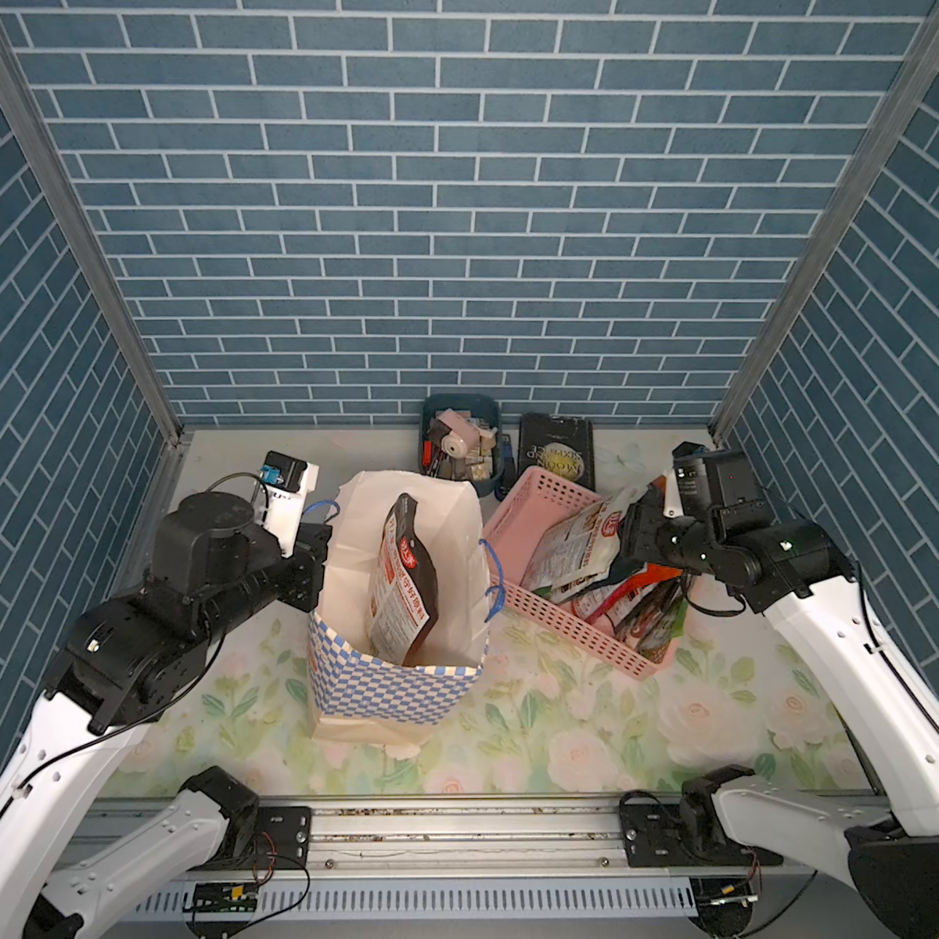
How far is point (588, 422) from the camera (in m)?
1.237
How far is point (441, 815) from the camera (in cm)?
78.4
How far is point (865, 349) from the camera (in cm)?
87.3
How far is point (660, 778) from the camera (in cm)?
80.5
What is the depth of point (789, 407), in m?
1.057
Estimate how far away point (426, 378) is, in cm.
118.5
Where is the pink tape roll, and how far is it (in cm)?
(462, 439), 111.7 cm
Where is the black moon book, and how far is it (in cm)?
(534, 432), 122.2 cm
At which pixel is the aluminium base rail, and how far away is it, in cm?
(529, 859), 74.3 cm
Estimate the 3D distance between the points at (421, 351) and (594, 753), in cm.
75.3
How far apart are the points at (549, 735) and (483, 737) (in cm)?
9.7
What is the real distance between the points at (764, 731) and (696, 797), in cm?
25.3
